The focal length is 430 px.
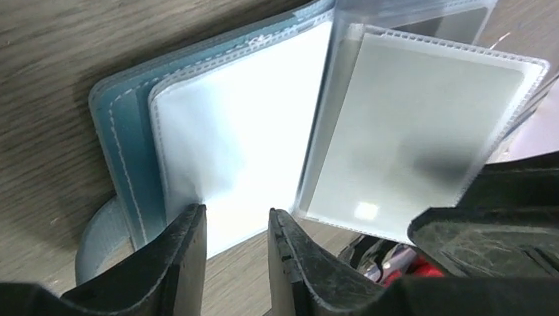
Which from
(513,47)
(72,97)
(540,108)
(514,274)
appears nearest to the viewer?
(72,97)

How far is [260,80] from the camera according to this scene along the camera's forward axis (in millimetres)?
120

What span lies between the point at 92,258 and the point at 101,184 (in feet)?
0.077

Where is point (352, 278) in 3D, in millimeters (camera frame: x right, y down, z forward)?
(14, 23, 83)

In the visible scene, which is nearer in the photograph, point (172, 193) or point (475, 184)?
point (172, 193)

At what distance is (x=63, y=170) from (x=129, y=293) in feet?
0.155

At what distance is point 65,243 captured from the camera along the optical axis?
119 millimetres

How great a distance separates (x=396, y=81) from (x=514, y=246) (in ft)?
0.221

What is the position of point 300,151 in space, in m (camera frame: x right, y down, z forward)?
(0.007, -0.002, 0.159)

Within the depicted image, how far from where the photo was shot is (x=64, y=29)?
0.082 m

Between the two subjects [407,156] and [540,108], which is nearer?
[407,156]

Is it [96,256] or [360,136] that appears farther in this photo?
[360,136]

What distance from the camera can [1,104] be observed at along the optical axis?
0.082 metres

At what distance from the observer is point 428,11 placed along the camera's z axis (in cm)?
13.6

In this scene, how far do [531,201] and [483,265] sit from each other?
35 mm

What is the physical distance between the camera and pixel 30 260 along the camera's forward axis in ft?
0.372

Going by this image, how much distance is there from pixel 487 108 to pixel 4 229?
0.473ft

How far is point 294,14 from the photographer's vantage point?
0.117 m

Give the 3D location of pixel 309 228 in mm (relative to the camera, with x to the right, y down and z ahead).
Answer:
(17, 43, 264)

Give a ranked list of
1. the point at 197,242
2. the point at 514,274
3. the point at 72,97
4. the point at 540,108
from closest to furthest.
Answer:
the point at 72,97 → the point at 197,242 → the point at 514,274 → the point at 540,108

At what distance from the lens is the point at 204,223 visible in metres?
0.135

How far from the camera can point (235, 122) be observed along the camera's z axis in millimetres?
125

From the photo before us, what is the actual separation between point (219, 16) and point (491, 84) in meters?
0.086
